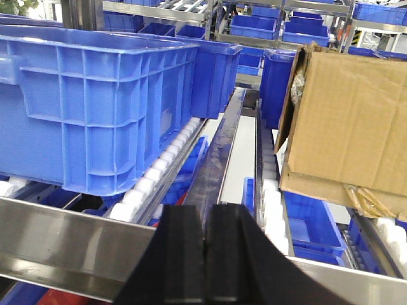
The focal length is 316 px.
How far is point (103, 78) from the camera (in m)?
0.321
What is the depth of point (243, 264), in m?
0.084
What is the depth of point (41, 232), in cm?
31.2
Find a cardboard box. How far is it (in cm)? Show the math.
Location: (346, 120)
Edges: (337, 204), (362, 56)
Span in the image = √((362 − 337)² + (204 − 56)²) = 150 px
Actual span ≈ 19.5 cm
Distance from the camera = focal length × actual span / span in the image = 316 × 19.5 / 150 = 41.1 cm
